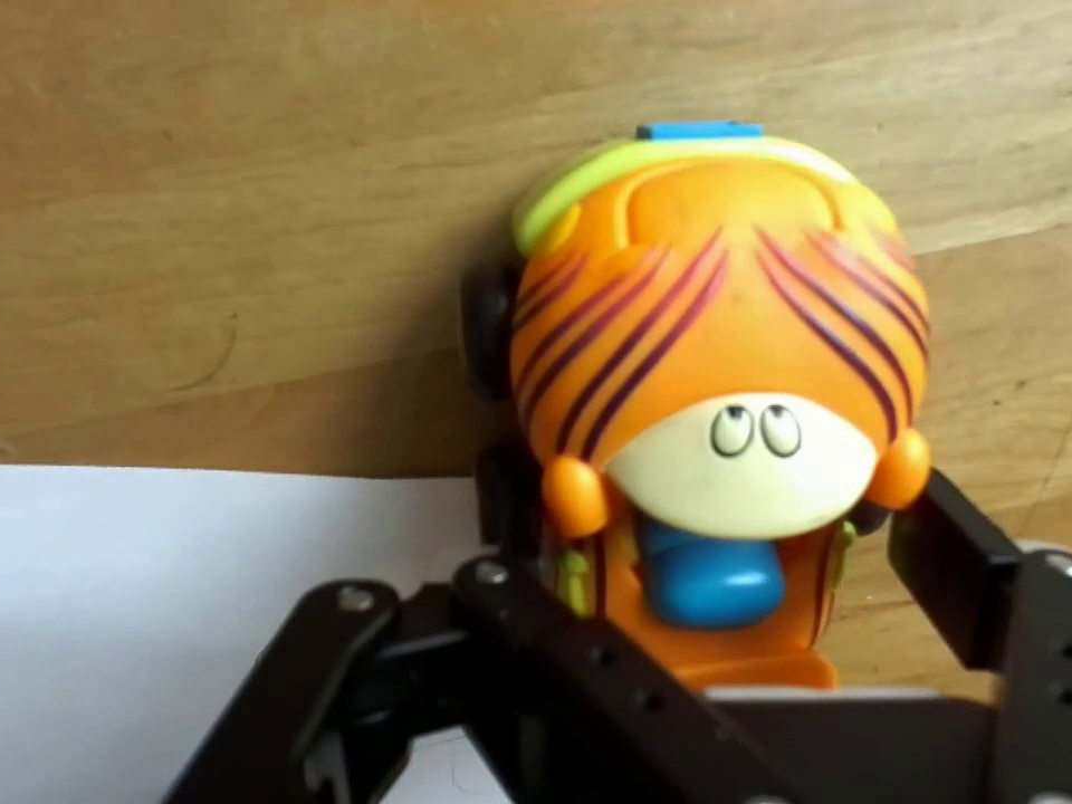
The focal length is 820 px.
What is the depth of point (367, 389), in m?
0.194
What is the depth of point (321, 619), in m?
0.109
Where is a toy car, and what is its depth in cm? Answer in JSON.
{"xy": [698, 342], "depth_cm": 13.0}
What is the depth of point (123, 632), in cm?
21.7
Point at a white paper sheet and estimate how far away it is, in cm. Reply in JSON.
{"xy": [77, 593], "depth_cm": 20.9}
